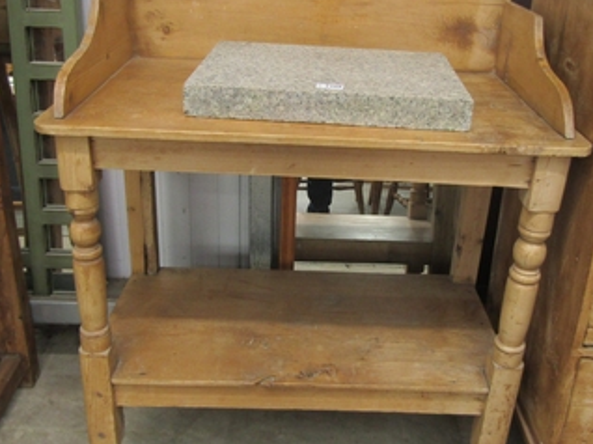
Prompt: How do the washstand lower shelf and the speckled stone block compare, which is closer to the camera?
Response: speckled stone block

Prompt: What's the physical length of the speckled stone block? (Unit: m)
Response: 0.41

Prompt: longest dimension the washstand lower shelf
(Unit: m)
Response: 0.65

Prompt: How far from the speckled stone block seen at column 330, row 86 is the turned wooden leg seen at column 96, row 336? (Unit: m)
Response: 0.54

